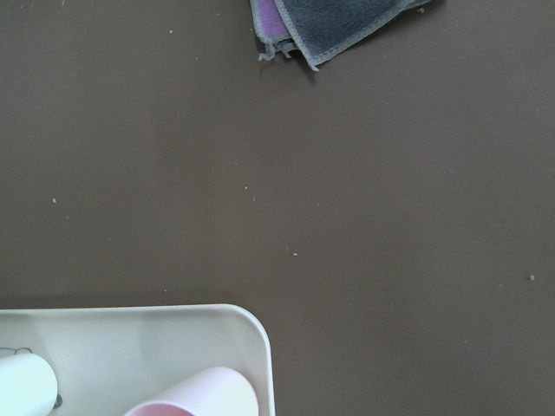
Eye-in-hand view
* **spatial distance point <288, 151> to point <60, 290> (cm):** 22.6
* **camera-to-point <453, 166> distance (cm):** 26.2
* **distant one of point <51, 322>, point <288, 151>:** point <51, 322>
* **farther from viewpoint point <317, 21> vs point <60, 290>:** point <60, 290>
